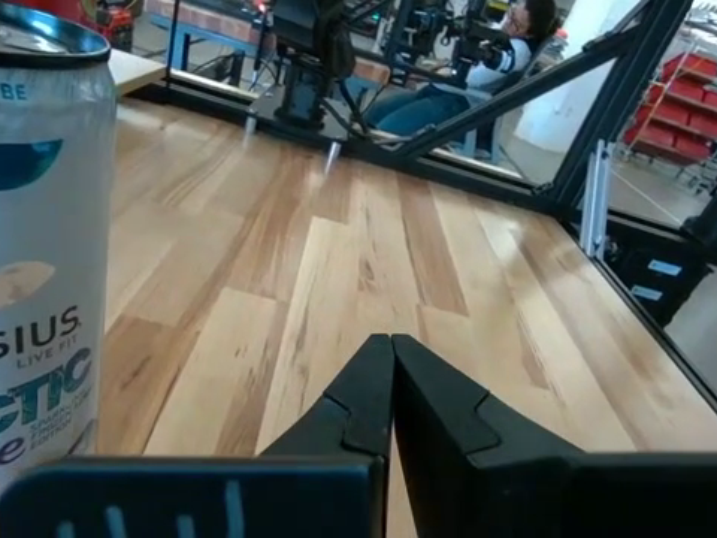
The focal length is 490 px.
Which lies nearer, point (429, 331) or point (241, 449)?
point (241, 449)

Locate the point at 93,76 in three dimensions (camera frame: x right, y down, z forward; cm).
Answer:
(-5.1, -3.7, 9.1)

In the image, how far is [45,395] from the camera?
0.369 feet

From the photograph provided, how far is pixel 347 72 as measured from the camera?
1.914ft

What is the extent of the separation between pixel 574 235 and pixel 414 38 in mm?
1876

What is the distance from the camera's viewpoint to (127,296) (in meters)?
0.271

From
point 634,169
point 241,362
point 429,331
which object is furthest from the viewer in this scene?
point 634,169

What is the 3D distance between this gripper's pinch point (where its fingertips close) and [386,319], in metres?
0.222

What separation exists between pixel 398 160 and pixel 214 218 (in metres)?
0.311

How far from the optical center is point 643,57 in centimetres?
55.7

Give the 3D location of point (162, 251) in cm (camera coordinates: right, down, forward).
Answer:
(-13.1, -1.1, 31.9)

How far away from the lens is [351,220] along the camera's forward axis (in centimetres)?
45.5

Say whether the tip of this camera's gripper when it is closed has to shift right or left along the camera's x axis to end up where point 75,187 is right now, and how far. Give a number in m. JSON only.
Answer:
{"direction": "left", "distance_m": 0.064}

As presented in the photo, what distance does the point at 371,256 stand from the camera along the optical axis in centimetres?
40.4

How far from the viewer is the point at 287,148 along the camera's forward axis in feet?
1.888

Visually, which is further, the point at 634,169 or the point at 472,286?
the point at 634,169

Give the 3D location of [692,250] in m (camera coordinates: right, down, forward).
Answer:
(0.460, -0.026, 0.672)

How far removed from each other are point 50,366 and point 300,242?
28.3cm

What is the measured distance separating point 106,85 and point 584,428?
0.998 feet

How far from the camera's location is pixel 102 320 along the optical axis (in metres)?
0.127

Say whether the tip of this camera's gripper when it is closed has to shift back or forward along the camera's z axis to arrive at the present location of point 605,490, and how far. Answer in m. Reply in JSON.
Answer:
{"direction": "back", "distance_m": 0.074}

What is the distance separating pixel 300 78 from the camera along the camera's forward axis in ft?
1.897

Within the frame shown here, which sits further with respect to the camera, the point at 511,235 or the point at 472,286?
the point at 511,235

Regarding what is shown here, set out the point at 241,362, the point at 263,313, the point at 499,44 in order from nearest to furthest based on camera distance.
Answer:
the point at 241,362, the point at 263,313, the point at 499,44

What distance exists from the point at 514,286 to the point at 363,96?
138.7 centimetres

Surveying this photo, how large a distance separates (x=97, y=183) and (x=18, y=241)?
19 mm

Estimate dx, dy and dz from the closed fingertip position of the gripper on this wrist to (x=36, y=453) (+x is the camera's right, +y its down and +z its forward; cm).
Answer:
(-8.9, 2.6, 0.9)
